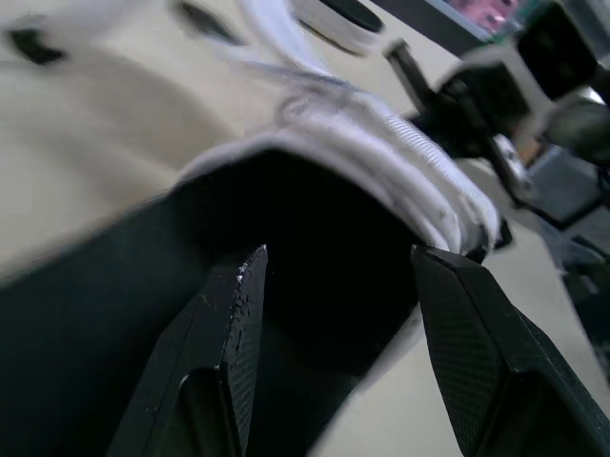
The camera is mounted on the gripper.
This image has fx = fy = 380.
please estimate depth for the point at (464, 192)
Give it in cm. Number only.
10.6
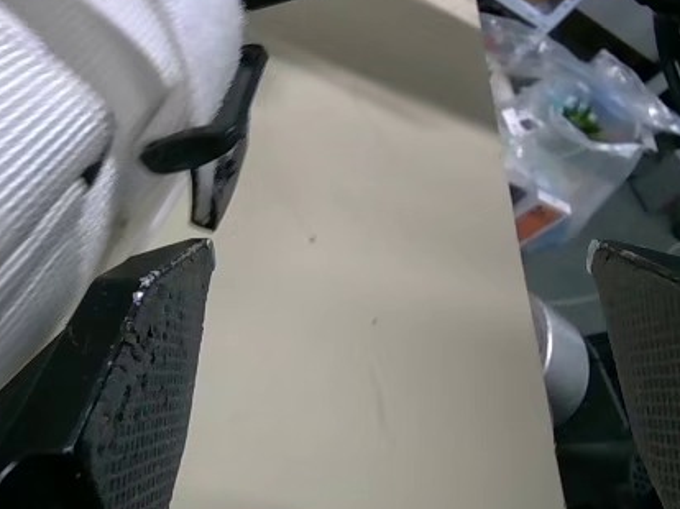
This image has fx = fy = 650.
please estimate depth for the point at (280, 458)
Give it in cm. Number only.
12.7
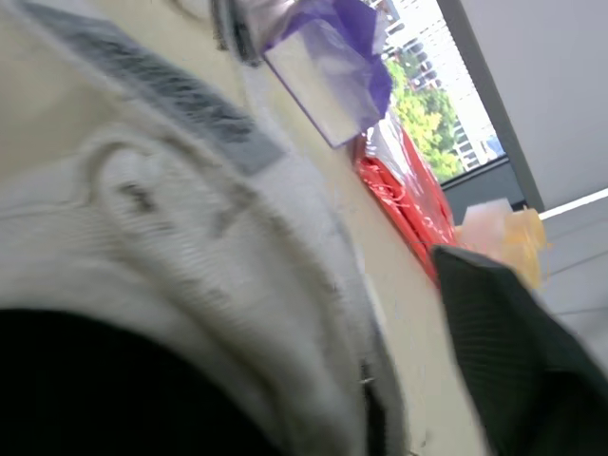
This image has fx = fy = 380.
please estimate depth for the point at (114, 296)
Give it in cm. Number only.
6.0
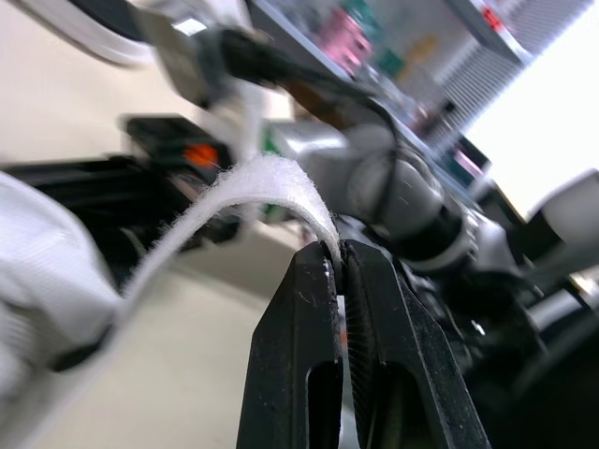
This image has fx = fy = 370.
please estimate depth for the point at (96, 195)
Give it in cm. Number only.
14.3
